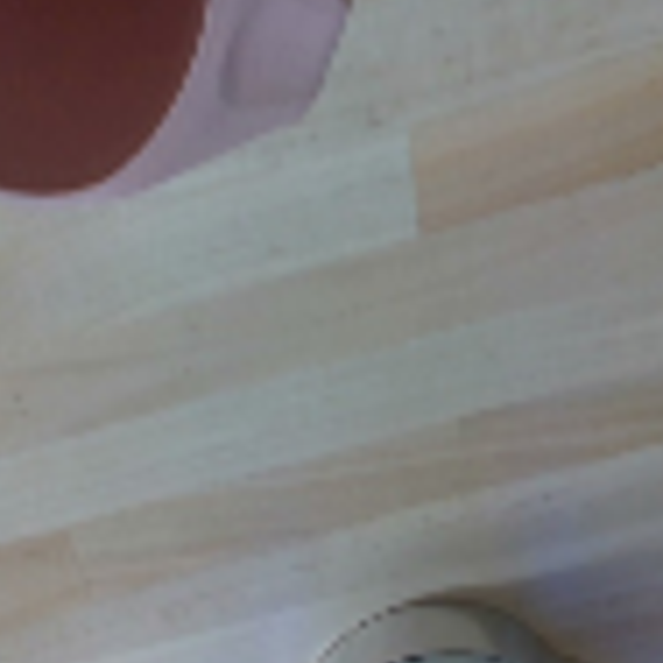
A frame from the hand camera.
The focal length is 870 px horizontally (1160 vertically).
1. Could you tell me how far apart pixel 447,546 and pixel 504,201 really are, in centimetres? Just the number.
13.8
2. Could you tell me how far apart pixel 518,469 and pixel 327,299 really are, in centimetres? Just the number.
10.8
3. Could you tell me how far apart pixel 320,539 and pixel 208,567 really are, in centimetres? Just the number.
5.3
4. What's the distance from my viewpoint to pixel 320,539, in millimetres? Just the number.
391
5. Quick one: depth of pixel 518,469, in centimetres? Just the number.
37.6
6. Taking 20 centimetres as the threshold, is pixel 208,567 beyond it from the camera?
Yes
